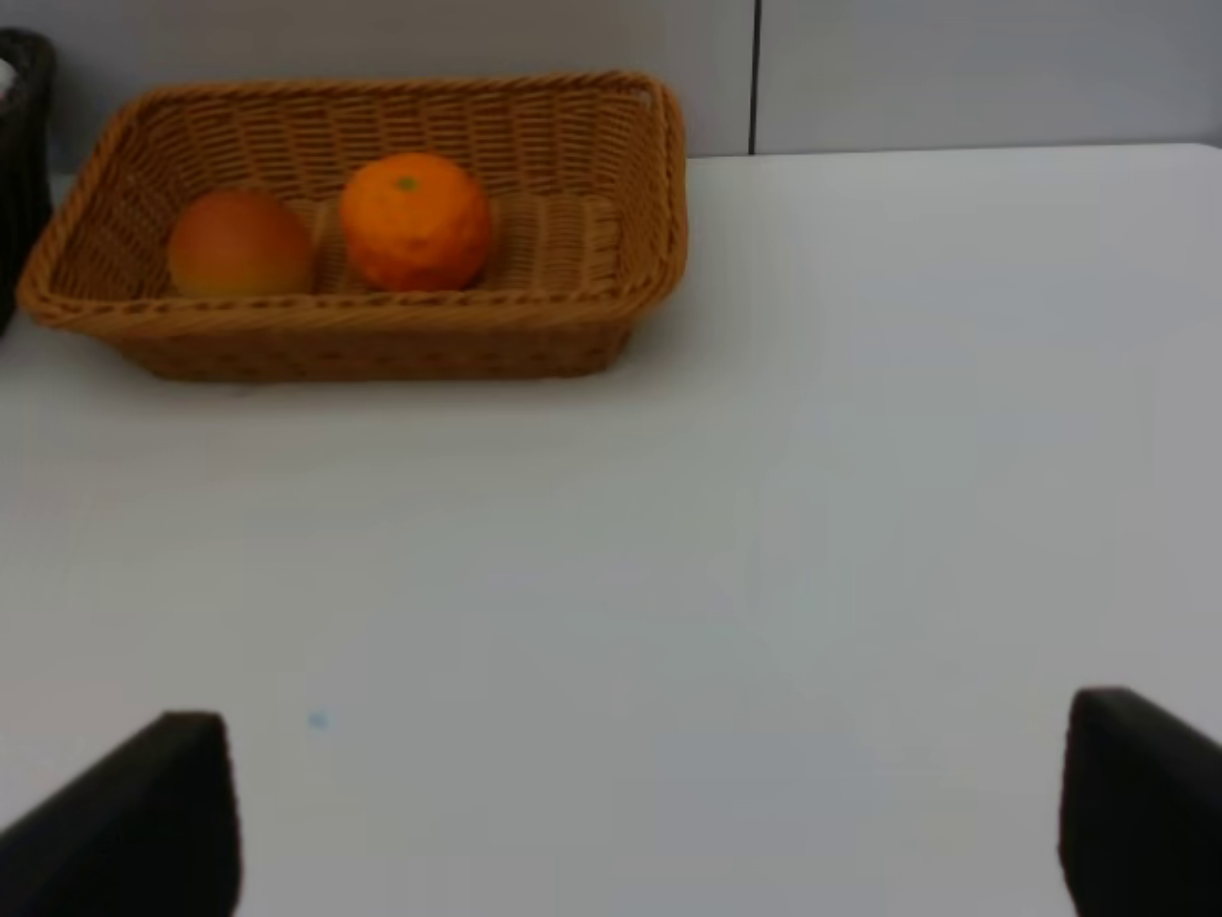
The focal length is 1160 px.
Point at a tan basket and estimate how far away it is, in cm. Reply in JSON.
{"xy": [382, 344], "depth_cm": 53.1}
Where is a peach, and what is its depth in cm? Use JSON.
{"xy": [239, 243], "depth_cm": 55.1}
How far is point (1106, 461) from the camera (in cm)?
50.9
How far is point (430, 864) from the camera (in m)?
0.395
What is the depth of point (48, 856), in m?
0.089
